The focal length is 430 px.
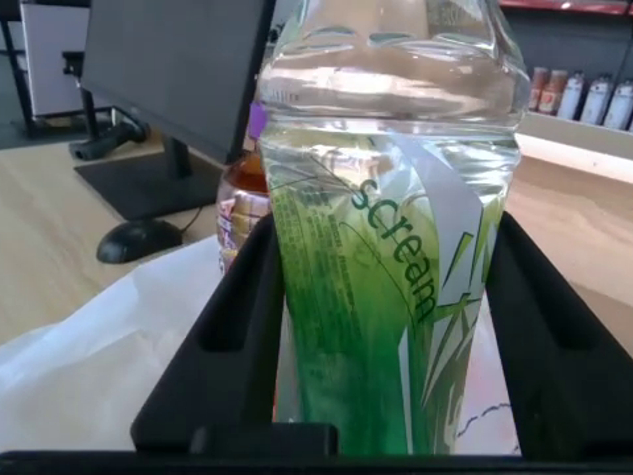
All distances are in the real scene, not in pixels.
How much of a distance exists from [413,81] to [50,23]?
1.160m

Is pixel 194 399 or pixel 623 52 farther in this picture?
pixel 623 52

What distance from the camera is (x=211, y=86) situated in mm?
491

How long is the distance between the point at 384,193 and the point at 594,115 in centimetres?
192.4

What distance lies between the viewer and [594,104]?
62.83 inches

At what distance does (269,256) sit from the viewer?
104mm

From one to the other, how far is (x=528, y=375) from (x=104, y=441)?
264 millimetres

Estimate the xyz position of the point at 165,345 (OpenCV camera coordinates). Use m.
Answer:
(-0.098, 0.070, 0.291)

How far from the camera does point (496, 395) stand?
232 millimetres

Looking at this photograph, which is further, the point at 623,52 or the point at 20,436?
the point at 623,52

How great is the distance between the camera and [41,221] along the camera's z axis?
0.580m

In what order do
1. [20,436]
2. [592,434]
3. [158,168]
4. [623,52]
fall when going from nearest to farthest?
[592,434] → [20,436] → [158,168] → [623,52]

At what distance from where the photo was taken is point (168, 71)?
56.9 centimetres

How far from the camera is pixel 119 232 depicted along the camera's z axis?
0.505 metres

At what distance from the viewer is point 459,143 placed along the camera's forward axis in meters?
0.081

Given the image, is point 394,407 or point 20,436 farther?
point 20,436

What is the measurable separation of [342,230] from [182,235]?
48.6 centimetres

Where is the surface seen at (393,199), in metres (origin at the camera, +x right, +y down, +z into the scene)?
(0.015, -0.007, 0.083)

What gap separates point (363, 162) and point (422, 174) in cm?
1.2

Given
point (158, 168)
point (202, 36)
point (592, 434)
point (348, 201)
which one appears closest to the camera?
point (592, 434)

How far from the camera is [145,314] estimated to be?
0.914 feet

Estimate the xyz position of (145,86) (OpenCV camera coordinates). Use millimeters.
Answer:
(-235, -209, 619)

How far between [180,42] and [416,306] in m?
0.553
